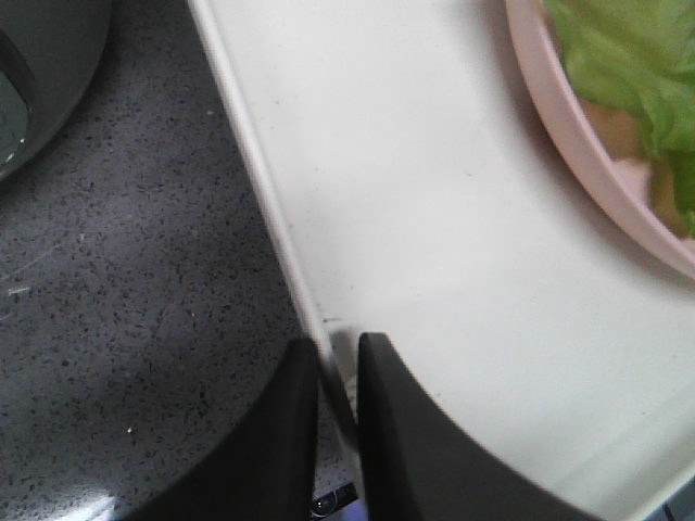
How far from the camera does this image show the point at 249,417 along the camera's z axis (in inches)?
3.19

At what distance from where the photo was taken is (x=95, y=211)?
0.841ft

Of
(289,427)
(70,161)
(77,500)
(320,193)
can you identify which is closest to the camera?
(289,427)

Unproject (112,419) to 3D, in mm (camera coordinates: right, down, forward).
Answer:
(-97, 80, 235)

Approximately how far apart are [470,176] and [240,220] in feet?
0.479

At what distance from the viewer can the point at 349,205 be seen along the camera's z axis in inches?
5.61

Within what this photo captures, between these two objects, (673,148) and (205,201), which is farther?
(205,201)

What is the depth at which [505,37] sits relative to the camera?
170 millimetres

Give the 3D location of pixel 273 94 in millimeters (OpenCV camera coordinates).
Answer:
(-16, -37, 141)

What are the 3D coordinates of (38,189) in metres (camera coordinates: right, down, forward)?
(-0.137, -0.022, 0.251)

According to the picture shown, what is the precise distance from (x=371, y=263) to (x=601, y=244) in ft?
0.273

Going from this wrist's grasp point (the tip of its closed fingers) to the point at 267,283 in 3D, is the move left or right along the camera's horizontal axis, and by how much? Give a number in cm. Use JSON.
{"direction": "left", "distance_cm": 3.4}

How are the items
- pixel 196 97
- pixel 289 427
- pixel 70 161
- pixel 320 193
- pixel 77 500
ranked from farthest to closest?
pixel 196 97, pixel 70 161, pixel 77 500, pixel 320 193, pixel 289 427

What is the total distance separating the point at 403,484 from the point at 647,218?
13.2 cm

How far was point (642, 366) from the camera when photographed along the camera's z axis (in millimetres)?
173

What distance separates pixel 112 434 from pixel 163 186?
117mm

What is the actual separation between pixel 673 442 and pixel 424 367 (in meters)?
0.090

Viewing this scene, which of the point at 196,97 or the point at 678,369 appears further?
the point at 196,97

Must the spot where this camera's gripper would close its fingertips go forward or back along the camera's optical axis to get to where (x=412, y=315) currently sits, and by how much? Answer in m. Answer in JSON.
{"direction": "forward", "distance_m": 0.023}

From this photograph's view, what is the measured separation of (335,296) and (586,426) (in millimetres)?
88

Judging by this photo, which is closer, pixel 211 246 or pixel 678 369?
pixel 678 369

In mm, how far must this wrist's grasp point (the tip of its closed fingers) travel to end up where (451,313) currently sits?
43

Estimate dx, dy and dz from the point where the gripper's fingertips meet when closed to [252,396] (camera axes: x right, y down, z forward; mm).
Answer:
(-39, 46, 133)

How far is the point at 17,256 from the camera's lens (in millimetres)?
242

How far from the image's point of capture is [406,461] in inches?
2.75

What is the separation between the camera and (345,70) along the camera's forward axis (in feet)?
0.487

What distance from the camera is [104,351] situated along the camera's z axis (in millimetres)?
241
